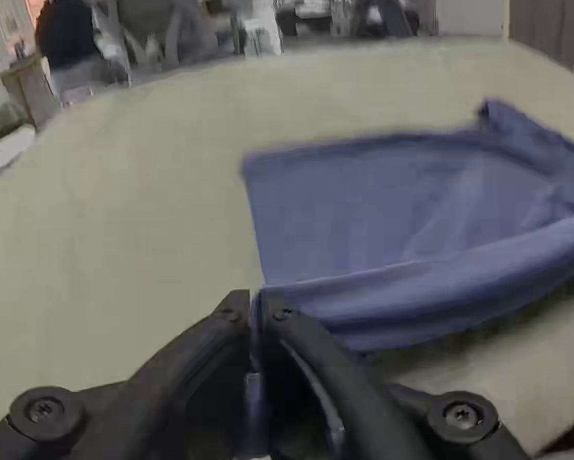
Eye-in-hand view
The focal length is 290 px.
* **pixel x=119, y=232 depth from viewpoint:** 37.2 centimeters
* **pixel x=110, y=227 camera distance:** 38.0 centimeters
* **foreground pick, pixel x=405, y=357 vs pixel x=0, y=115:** pixel x=405, y=357
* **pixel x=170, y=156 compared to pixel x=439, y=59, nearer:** pixel x=170, y=156
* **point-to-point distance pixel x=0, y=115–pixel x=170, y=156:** 169.9 centimeters
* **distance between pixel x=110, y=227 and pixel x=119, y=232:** 2.4 centimeters
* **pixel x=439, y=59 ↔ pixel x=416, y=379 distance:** 90.5 centimeters
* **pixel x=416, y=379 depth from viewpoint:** 22.0 centimeters
